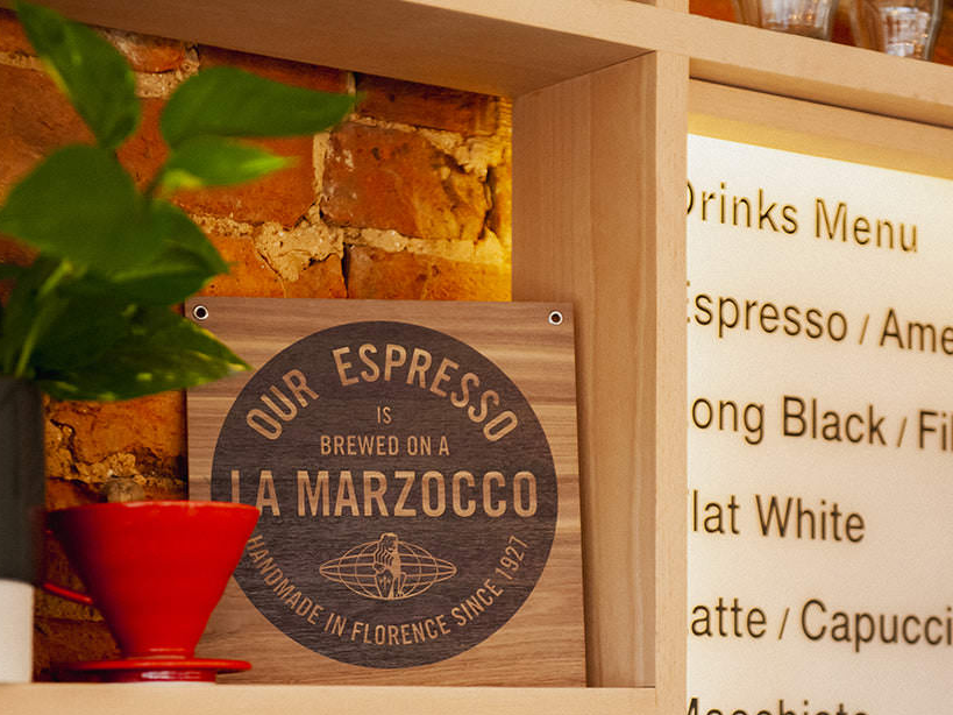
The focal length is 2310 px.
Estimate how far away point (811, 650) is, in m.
1.636
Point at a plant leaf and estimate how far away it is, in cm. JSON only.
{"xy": [149, 361], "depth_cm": 124.9}
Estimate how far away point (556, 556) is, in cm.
149.1
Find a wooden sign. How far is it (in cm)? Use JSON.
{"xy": [398, 490], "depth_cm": 147.2}
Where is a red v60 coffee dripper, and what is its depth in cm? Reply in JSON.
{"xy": [153, 580], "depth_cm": 130.9}
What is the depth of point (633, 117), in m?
1.480
